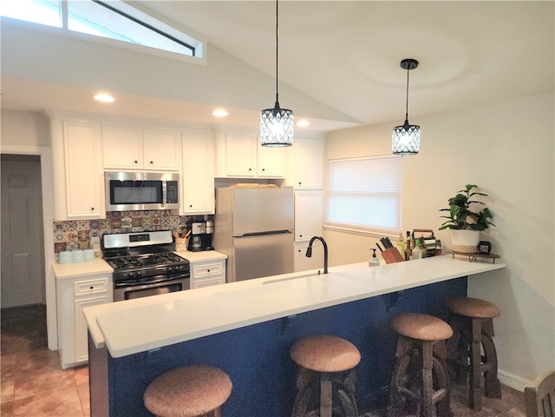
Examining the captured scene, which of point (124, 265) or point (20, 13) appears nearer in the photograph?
point (20, 13)

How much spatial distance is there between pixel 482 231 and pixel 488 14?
1.77 meters

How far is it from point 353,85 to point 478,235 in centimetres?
166

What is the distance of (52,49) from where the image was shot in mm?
2414

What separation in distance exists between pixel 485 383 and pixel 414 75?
8.16ft

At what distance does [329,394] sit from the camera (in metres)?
1.92

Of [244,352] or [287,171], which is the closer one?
[244,352]

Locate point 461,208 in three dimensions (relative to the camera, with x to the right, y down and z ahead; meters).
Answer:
(1.55, 0.00, 3.06)

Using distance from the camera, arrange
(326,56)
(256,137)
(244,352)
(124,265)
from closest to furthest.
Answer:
(244,352), (326,56), (124,265), (256,137)

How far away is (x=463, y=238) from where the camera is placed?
3.05 m

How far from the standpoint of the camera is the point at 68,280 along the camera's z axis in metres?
3.15

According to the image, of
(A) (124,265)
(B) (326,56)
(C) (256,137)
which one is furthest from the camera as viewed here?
(C) (256,137)

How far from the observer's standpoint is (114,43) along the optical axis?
8.52ft

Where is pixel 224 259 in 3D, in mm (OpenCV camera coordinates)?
(-572, 544, 3898)

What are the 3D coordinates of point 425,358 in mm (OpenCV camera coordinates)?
(919, 930, 2260)

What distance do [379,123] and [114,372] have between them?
3.42 m

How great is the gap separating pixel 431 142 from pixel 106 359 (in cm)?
321

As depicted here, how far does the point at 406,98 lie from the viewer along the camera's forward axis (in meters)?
3.22

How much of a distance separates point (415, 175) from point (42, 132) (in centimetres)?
366

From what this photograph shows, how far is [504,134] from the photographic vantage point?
2.98 meters

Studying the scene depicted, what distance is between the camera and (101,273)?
10.6 feet

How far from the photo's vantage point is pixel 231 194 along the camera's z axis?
3861 mm

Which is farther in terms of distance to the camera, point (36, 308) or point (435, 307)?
point (36, 308)
